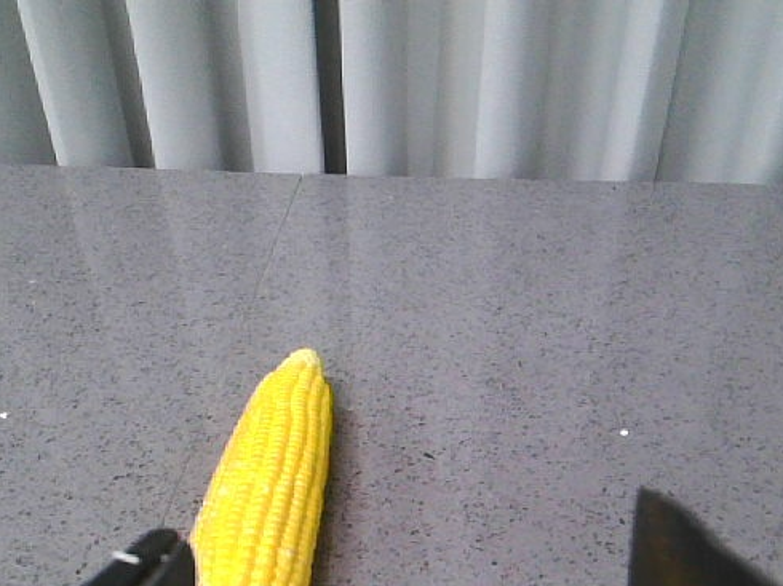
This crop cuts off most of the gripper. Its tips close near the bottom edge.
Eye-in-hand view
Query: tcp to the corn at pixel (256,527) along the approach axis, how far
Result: 0.166 m.
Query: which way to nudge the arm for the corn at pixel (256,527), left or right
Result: Left.
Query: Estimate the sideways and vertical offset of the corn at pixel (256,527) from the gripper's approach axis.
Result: 0.061 m left / 0.096 m down.
